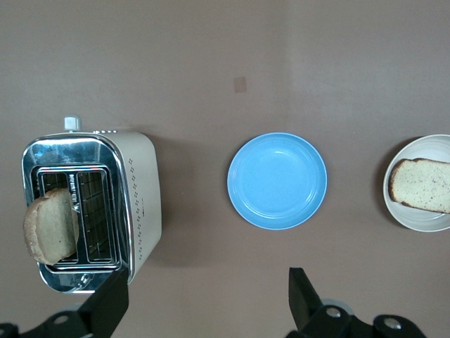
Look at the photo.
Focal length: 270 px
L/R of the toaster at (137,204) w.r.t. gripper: left
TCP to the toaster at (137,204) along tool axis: 26 cm
